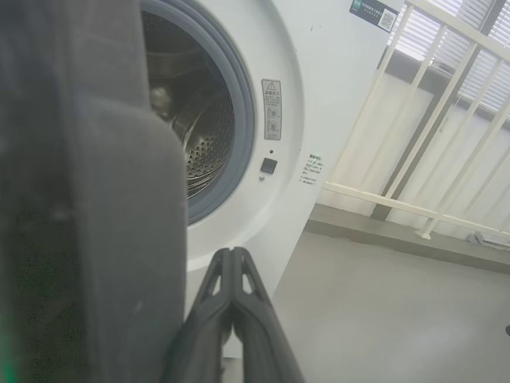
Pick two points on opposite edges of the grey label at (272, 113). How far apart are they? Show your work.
Physical span ~ 8.1 cm
Edge pixels: (270, 80), (274, 140)
Apparent span = sqrt((274 - 270)**2 + (140 - 80)**2) = 60 px
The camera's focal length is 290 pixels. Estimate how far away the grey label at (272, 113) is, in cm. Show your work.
Distance from the camera = focal length * physical span / apparent span = 290 * 8.1 / 60 = 39.1 cm
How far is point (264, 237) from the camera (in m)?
0.485
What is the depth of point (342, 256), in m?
1.231
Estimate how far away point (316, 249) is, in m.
1.210
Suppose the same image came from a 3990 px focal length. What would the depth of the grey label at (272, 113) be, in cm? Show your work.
Distance from the camera = focal length * physical span / apparent span = 3990 * 8.1 / 60 = 538.6 cm
